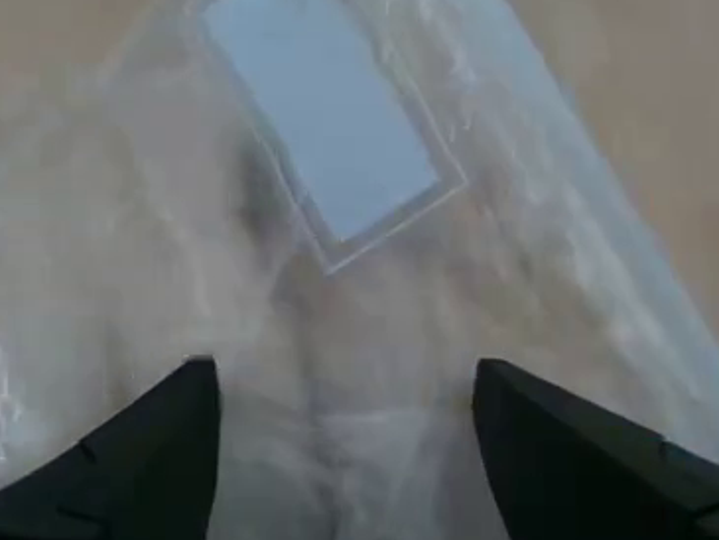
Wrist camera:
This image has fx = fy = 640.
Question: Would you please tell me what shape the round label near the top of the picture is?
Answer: It's rectangular, not round.

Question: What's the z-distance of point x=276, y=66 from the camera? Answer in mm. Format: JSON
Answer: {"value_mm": 135}

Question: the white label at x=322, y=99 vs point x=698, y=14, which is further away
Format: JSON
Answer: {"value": "point x=698, y=14"}

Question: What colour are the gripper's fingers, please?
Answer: Black

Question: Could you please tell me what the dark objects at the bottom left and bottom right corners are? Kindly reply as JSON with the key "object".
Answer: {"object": "gripper fingers"}

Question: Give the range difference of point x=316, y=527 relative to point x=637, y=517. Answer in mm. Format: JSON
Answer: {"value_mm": 37}

